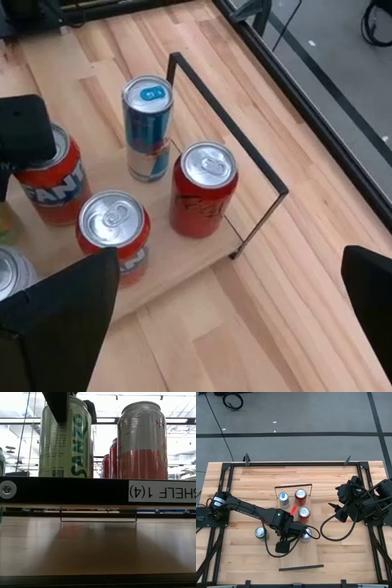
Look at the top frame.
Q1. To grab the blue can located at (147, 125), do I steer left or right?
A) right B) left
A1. B) left

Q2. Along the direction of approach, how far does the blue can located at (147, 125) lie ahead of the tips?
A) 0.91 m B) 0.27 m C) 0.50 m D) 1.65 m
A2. B) 0.27 m

